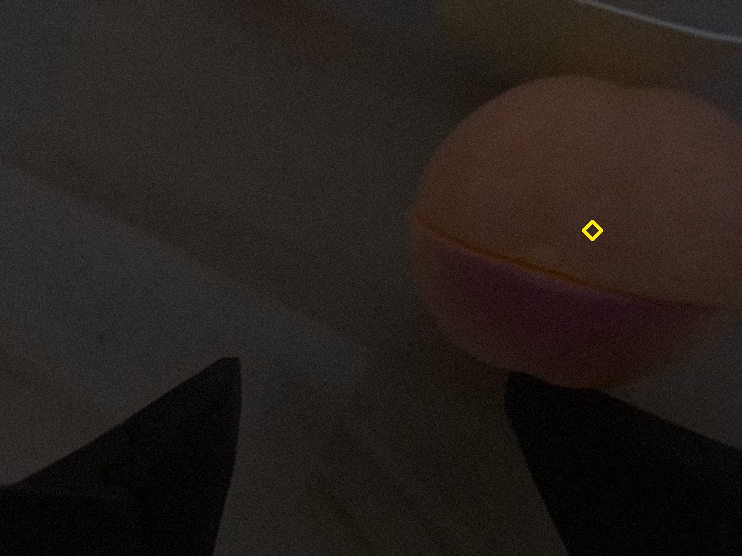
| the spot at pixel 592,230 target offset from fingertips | right: 0.026m / up: 0.039m / back: 0.027m |
